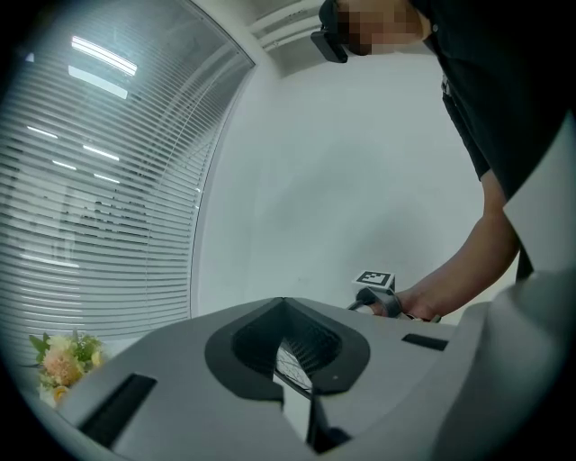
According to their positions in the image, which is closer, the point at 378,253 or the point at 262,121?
the point at 378,253

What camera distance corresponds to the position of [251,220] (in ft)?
2.429

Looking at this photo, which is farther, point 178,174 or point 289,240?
point 289,240

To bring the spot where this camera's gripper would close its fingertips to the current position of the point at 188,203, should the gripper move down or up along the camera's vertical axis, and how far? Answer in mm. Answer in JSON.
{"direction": "up", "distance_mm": 158}

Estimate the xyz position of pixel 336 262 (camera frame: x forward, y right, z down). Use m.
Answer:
(0.506, 0.192, 0.126)

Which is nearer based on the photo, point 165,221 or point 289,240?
point 165,221

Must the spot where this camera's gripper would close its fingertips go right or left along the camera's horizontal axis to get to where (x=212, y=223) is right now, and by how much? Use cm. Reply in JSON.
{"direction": "left", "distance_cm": 32.9}

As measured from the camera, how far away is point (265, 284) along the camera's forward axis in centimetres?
66.8

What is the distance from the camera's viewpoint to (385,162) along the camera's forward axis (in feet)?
1.460

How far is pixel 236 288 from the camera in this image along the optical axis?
0.630 meters

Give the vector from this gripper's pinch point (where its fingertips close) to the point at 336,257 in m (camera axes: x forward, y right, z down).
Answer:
(0.399, 0.184, 0.052)

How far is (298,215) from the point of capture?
615 mm

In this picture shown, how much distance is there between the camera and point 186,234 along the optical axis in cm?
44.4

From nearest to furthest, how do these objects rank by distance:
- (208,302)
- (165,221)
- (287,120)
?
(165,221)
(208,302)
(287,120)

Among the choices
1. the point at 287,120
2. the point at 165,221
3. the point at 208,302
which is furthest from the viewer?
the point at 287,120

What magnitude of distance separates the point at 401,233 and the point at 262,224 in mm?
633

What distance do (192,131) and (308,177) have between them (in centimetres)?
55.3

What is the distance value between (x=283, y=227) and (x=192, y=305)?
521mm

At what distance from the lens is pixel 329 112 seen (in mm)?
590

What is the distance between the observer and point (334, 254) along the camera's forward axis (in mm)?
514

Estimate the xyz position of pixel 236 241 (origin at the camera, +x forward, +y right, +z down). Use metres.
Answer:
(0.651, -0.254, 0.057)

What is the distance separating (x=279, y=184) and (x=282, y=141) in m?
0.286

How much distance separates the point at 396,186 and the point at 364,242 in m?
0.249

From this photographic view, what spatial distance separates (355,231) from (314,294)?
30.7 cm

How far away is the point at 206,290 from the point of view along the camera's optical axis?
498 millimetres

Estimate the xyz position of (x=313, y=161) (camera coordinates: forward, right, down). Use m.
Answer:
(0.607, 0.128, -0.332)

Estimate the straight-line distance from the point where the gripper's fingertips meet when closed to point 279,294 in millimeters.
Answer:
569
